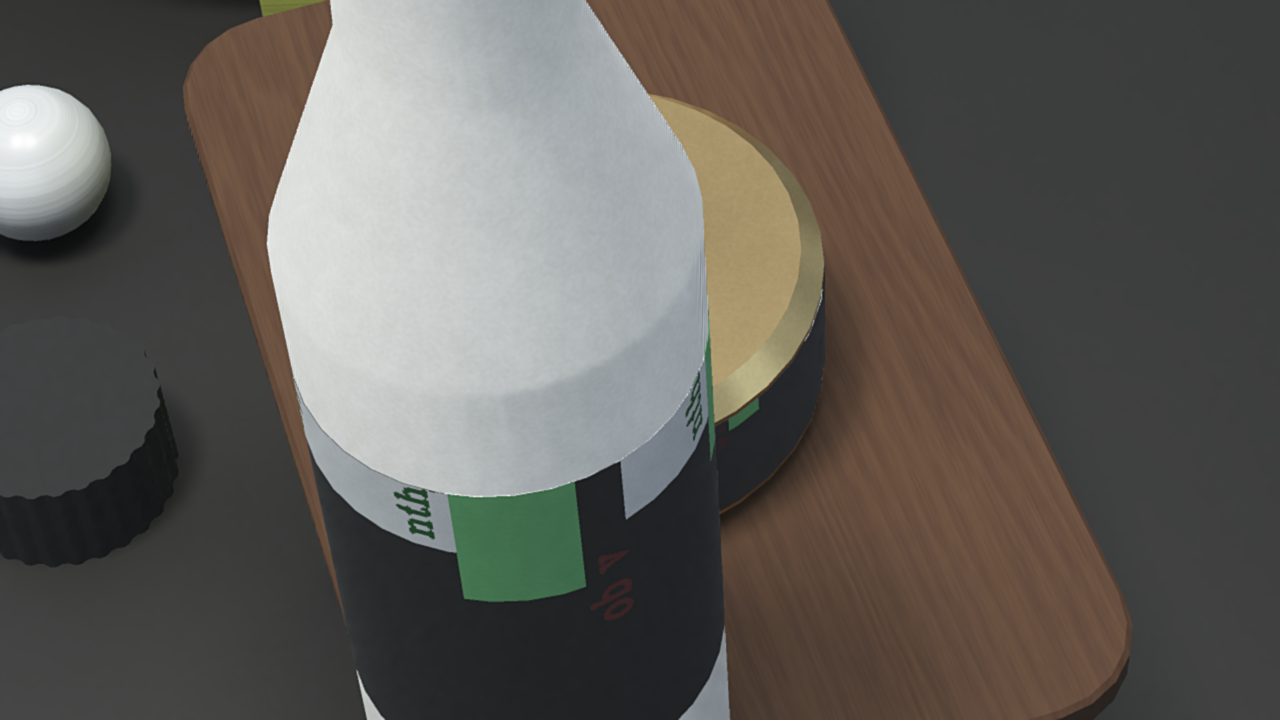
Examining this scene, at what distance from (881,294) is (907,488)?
0.045 m

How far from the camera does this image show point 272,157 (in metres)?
0.651

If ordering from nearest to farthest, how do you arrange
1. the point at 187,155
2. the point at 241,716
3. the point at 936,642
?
the point at 936,642, the point at 241,716, the point at 187,155

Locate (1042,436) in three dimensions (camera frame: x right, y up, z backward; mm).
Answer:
(73, -14, -600)

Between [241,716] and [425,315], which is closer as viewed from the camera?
[425,315]

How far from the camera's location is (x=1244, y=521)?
78.8 cm

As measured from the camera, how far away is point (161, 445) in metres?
0.794

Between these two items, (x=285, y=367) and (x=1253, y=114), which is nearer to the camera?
(x=285, y=367)

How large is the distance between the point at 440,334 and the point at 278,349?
0.632 feet

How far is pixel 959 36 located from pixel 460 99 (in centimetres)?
49.1

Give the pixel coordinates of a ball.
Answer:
(49, 163)

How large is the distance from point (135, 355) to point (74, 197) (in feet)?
0.196

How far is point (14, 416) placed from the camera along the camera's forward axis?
0.790 meters

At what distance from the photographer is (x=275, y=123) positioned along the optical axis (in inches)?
25.85

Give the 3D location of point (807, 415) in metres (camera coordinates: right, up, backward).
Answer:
(0.030, -0.010, -0.596)

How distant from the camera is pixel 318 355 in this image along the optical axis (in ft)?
1.466

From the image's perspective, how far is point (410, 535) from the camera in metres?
0.468

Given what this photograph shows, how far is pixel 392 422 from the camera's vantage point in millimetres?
447
